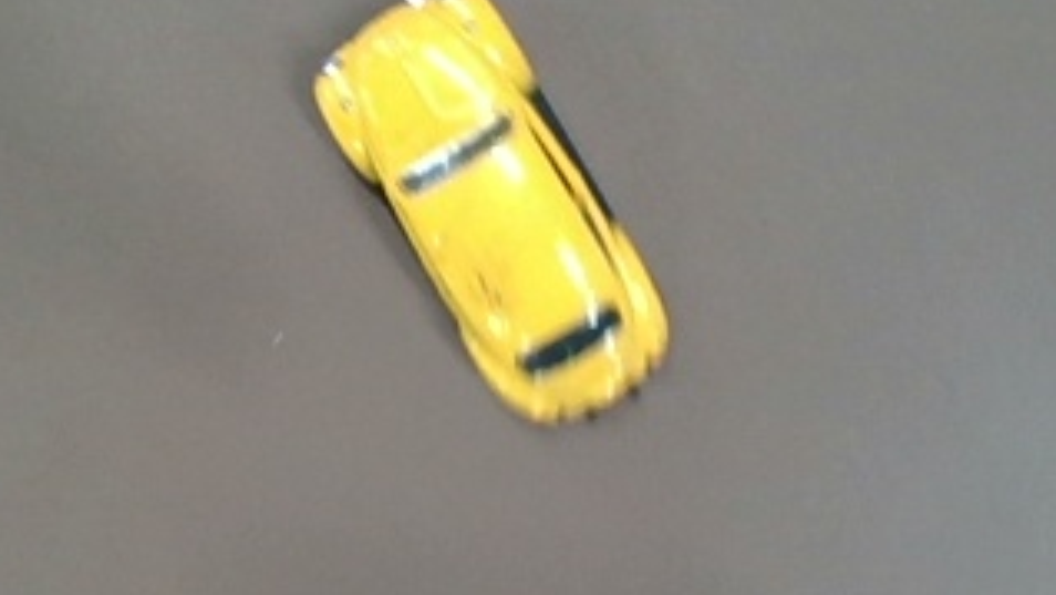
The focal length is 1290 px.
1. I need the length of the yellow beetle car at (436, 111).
10.6 cm.
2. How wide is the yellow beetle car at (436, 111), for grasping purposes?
4.3 cm.
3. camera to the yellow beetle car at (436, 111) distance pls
29.0 cm.
